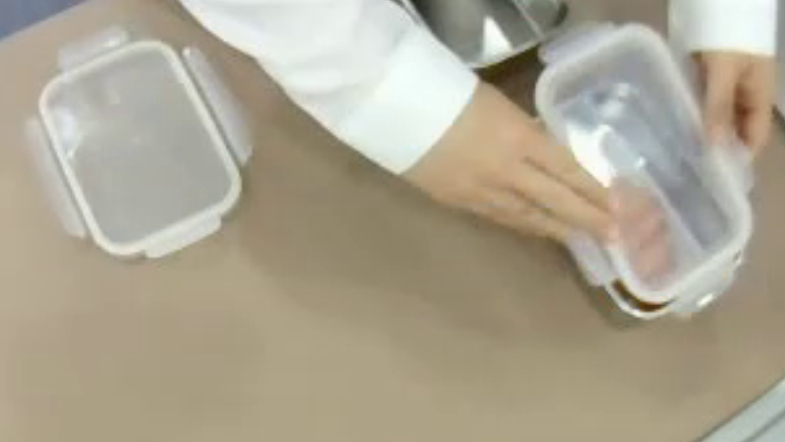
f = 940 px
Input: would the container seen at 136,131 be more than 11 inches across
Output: No
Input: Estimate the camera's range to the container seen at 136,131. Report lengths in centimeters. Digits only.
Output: 78.6
